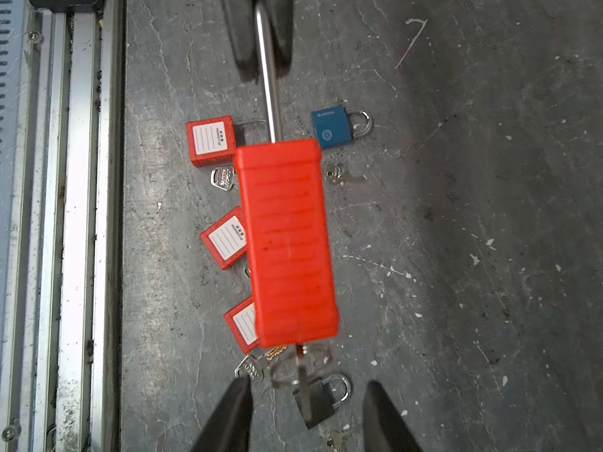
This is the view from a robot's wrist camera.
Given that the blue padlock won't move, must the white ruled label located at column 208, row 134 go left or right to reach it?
right

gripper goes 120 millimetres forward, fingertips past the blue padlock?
no

